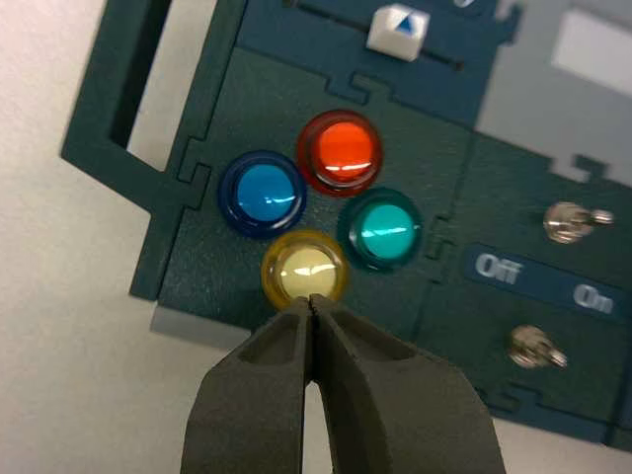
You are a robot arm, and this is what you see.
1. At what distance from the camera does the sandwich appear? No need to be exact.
No sandwich in view
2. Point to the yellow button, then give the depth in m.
column 306, row 274, 0.15 meters
